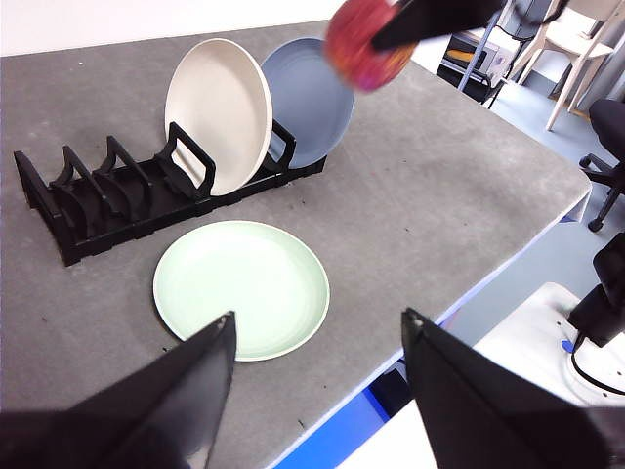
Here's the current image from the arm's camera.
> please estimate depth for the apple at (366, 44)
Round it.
roughly 12 in
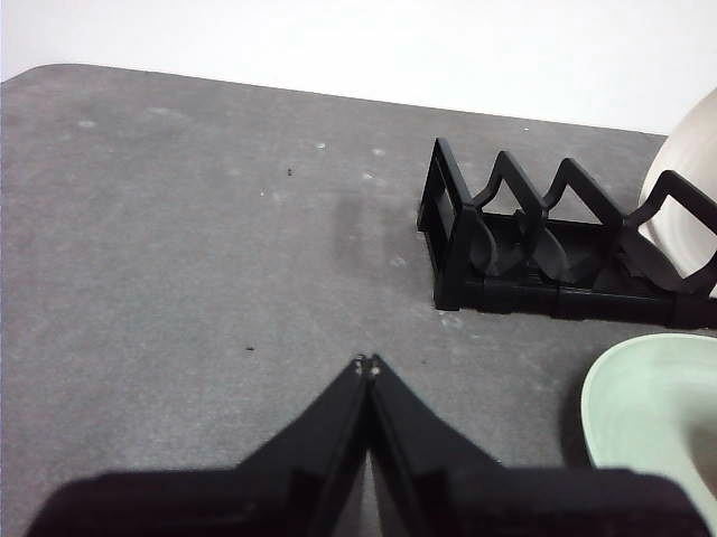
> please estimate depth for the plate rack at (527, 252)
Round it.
roughly 14 in
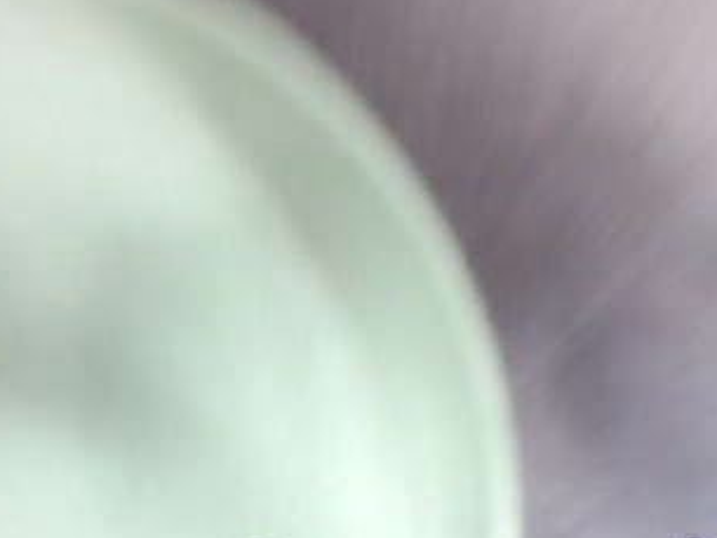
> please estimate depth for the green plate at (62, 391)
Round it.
roughly 8 in
